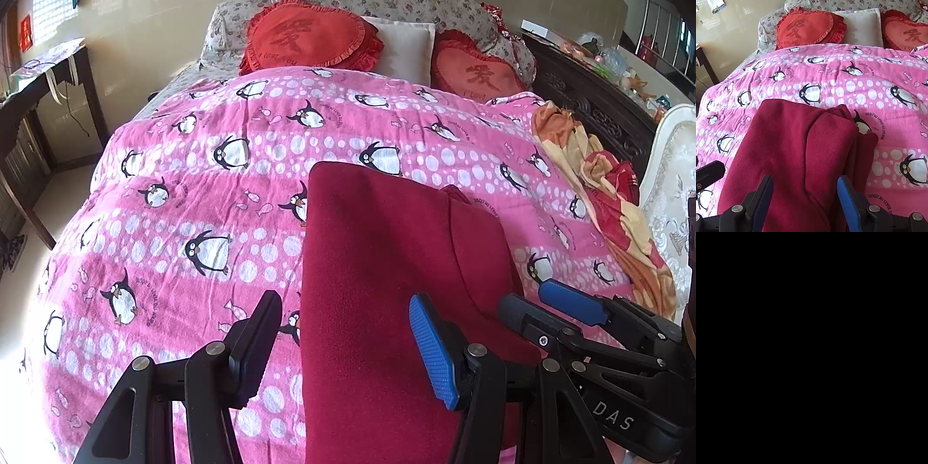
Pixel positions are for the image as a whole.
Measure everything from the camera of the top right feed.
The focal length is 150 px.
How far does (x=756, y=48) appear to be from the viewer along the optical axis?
1.332 meters

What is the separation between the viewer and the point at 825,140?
0.589ft

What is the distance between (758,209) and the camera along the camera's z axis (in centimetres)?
6.9

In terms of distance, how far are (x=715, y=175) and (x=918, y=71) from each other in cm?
40.6

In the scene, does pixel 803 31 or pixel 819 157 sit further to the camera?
pixel 803 31

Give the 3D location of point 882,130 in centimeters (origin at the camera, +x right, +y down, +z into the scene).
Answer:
(11.8, 2.0, 23.2)

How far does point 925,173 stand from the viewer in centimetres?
17.2

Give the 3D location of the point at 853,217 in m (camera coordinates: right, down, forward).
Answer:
(0.024, 0.054, 0.066)

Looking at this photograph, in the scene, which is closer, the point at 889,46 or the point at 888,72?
the point at 888,72

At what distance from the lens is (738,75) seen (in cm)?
60.7

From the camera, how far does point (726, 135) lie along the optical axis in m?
0.327

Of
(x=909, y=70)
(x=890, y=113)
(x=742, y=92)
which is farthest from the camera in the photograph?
(x=742, y=92)

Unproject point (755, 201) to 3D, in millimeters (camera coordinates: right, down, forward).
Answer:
(-33, 49, 74)

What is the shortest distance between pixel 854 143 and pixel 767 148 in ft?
0.388

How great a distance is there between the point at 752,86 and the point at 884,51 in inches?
15.27

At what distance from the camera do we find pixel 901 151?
0.667 feet

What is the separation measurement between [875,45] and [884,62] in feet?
1.556

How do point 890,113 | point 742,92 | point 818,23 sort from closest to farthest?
1. point 890,113
2. point 742,92
3. point 818,23

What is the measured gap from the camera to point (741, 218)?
0.058 m

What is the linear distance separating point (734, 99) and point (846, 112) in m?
0.329

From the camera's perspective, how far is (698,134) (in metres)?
0.334

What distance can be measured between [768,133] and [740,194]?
0.102 metres

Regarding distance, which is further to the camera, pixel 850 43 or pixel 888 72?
pixel 850 43
